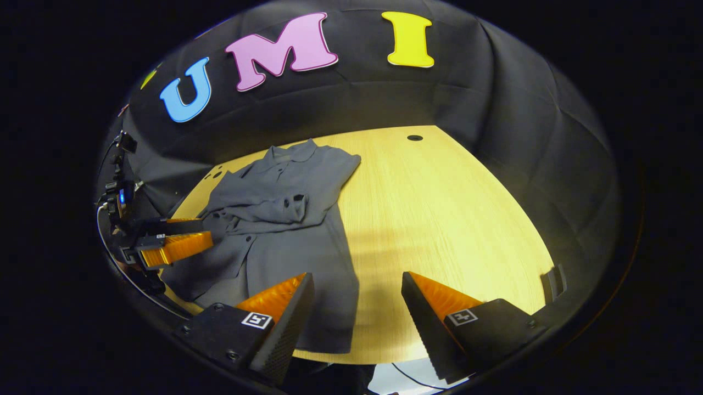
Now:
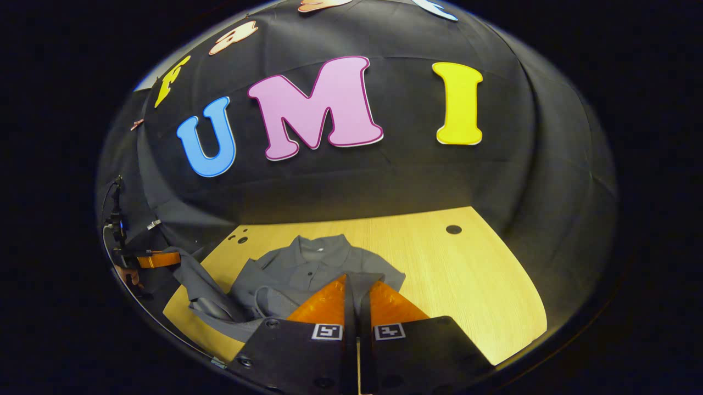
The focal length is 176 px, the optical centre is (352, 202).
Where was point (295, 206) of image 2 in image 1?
[264, 131]
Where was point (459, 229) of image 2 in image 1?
[420, 138]
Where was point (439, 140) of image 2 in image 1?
[391, 62]
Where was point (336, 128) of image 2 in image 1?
[297, 58]
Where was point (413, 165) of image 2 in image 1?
[368, 83]
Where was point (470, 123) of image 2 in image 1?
[420, 52]
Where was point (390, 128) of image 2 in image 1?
[345, 55]
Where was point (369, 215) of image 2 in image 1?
[333, 132]
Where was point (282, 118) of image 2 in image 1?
[252, 60]
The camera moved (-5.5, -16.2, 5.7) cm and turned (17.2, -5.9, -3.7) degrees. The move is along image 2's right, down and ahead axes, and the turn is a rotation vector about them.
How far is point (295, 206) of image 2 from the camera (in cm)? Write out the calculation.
Match in image 1: (264, 131)
Lens distortion: too large to triangulate
Depth by eye ≈ 62.5 cm
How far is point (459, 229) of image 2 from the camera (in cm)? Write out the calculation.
Match in image 1: (420, 138)
Lens distortion: too large to triangulate
Depth by eye ≈ 49.2 cm
